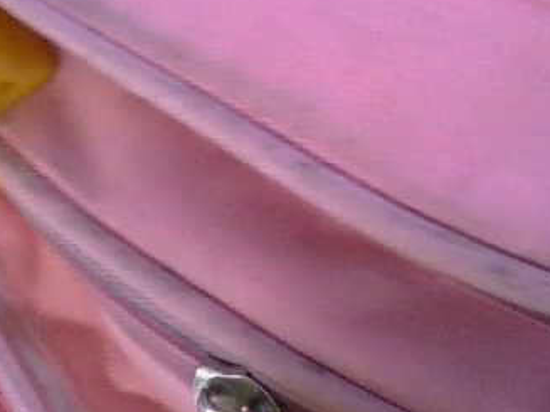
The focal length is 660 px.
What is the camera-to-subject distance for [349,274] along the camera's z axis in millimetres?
98

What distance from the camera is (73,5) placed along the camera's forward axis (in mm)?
110

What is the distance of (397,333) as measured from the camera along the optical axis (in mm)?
95

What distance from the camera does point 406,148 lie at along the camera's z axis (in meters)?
0.092

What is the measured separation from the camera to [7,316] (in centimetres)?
14.3

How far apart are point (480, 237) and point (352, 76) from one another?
29 millimetres

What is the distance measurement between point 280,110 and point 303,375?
0.130ft

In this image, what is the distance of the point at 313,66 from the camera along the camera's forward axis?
0.098m

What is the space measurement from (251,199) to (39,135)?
4.4cm

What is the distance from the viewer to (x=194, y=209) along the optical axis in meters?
0.108

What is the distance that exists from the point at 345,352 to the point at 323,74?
0.041 meters

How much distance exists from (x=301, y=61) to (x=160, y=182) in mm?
31

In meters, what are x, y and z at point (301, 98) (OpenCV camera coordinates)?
(0.004, -0.016, 0.097)

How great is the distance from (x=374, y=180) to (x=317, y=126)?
0.012 metres

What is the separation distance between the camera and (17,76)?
4.56 inches

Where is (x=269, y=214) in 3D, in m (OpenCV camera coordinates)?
(-0.001, 0.001, 0.103)

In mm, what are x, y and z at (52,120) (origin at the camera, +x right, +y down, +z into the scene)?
(-41, -16, 119)

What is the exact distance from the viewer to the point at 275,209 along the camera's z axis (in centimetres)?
10.3
